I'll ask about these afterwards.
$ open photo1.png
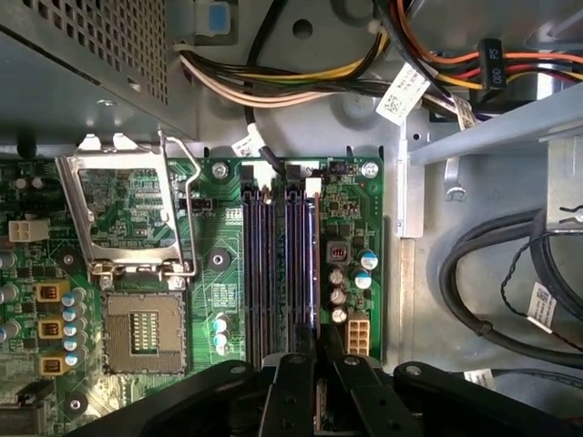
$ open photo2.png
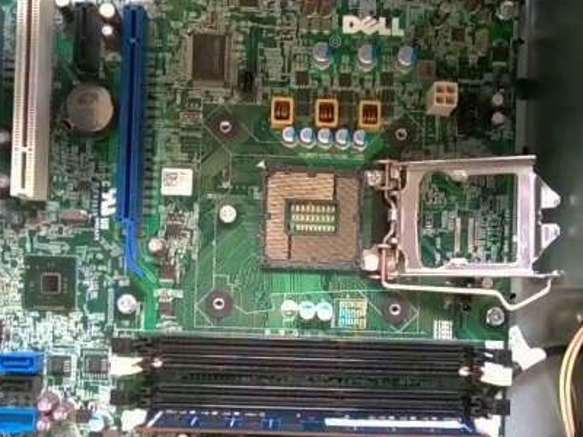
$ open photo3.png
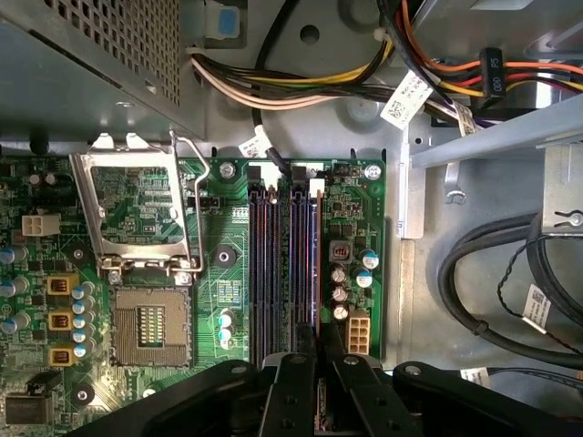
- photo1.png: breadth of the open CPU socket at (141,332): 1.6 inches
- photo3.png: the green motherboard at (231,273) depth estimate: 7.2 inches
